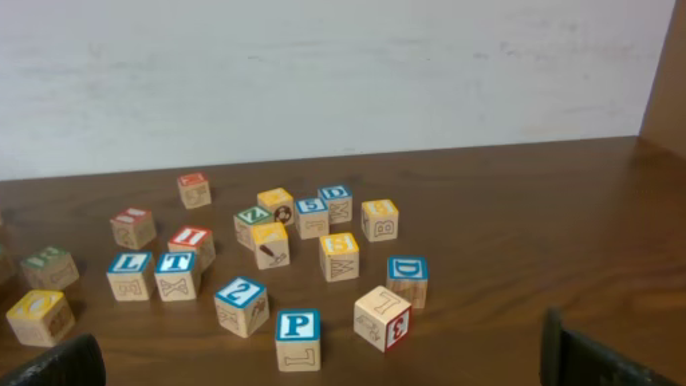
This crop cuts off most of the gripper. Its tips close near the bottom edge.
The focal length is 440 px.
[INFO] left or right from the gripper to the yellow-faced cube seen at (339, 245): right
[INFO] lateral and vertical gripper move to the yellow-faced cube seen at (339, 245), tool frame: right: 16 mm / down: 111 mm
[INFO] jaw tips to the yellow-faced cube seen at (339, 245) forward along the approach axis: 264 mm
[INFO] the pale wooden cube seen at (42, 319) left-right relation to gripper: left
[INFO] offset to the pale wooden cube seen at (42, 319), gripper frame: left: 202 mm / down: 128 mm / forward: 180 mm
